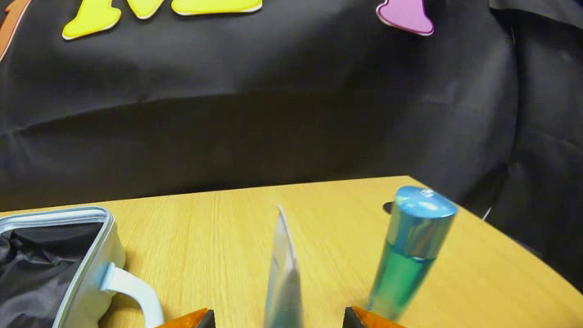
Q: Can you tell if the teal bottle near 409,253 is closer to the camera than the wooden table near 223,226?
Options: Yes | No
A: Yes
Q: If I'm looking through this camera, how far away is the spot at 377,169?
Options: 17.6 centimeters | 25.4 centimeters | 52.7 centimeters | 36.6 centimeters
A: 52.7 centimeters
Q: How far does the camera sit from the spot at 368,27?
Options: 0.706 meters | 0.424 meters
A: 0.424 meters
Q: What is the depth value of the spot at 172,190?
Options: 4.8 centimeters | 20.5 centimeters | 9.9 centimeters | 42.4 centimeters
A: 42.4 centimeters
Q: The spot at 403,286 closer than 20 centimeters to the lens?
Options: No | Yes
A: Yes
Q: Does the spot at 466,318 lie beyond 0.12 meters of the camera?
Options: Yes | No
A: Yes
